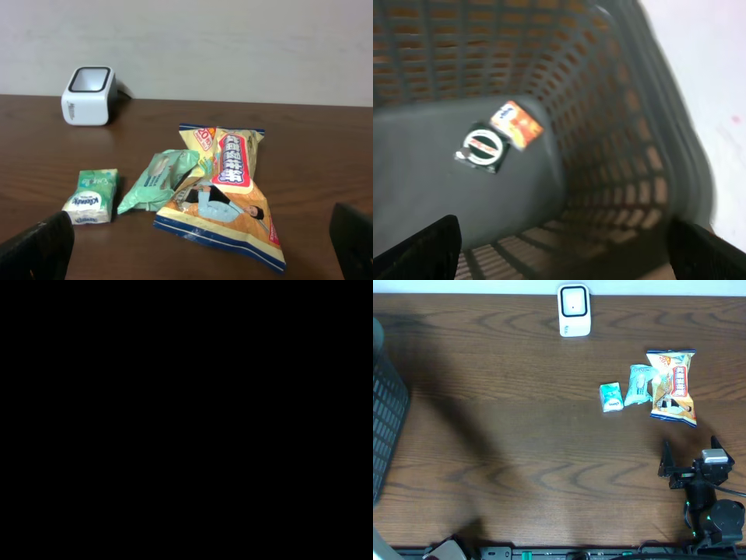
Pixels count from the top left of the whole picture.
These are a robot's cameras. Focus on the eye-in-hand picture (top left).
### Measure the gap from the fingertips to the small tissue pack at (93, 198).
23.0 cm

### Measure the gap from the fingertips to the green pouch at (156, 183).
21.8 cm

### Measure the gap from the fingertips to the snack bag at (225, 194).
19.0 cm

